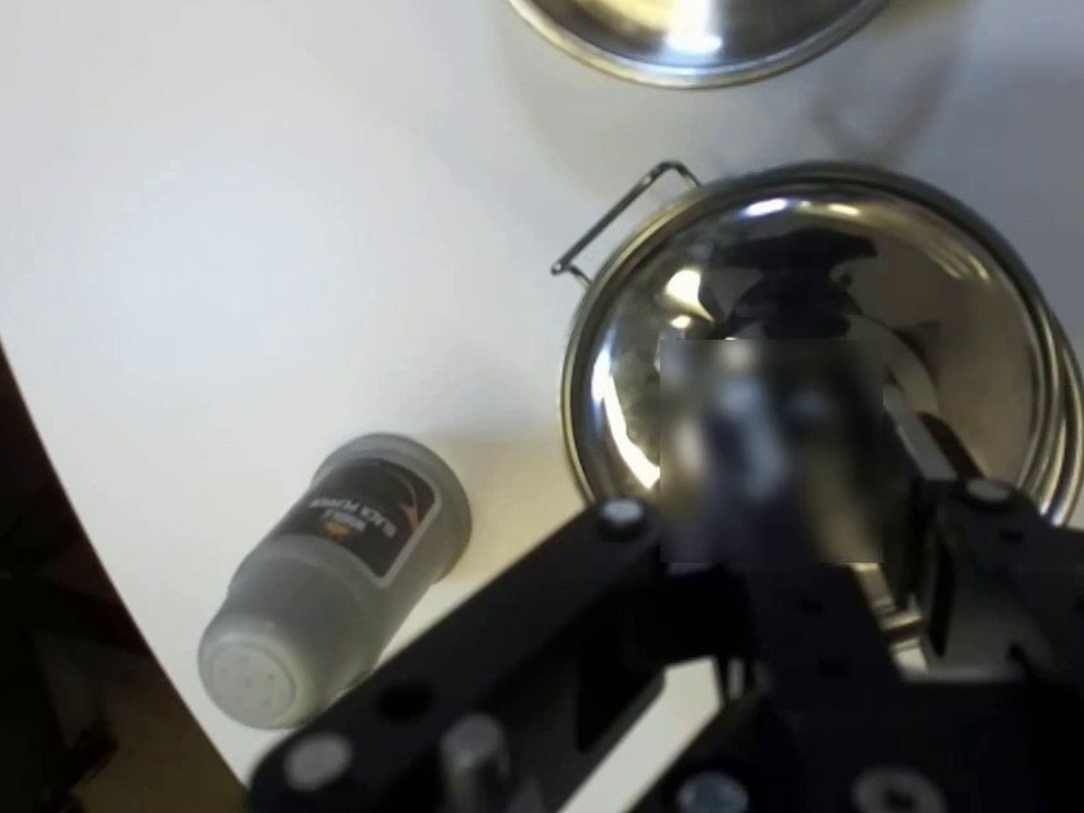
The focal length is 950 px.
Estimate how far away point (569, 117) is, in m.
0.222
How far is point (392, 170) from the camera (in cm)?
23.6
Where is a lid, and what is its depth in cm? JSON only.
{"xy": [807, 250], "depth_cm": 17.5}
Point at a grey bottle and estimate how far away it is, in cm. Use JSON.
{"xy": [333, 577], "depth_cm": 21.2}
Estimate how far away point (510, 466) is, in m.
0.256
